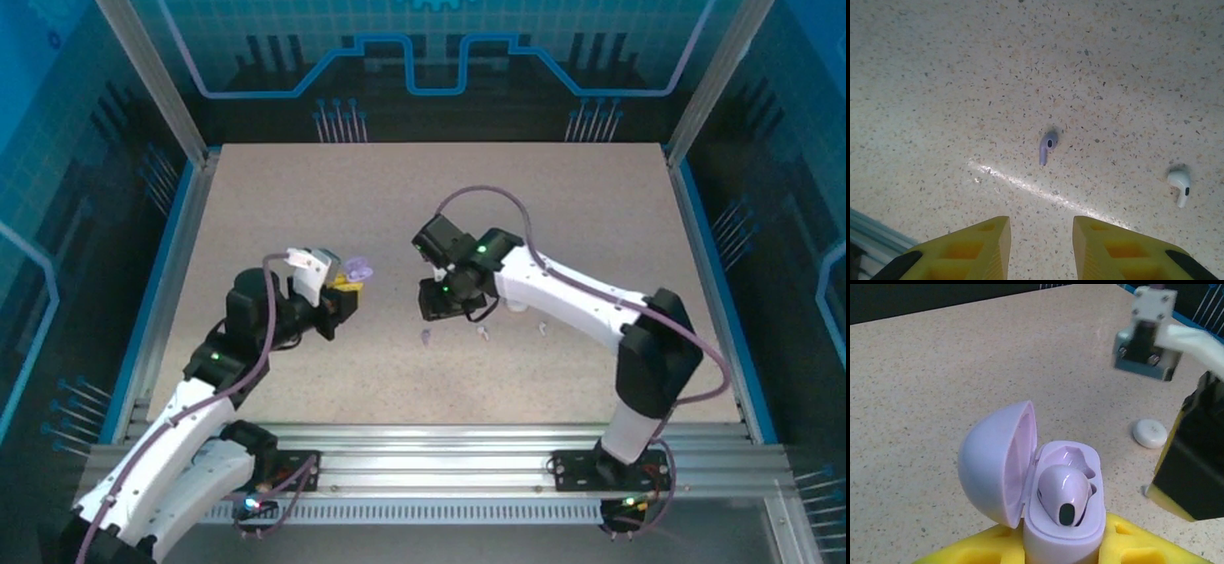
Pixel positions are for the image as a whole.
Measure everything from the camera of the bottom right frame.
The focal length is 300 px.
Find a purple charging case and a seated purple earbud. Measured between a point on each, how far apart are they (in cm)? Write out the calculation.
Purple charging case: pixel (1064, 545), depth ~ 6.6 cm
Seated purple earbud: pixel (1064, 490), depth ~ 6.8 cm
Gap across the image ~ 1.1 cm
Depth gap = 6.8 - 6.6 = 0.2 cm
Distance = sqrt(gap across the image**2 + depth gap**2) = sqrt(1.1**2 + 0.2**2) = 1.1 cm
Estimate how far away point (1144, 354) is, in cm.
17.5
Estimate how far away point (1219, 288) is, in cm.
69.9
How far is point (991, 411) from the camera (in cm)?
42.5
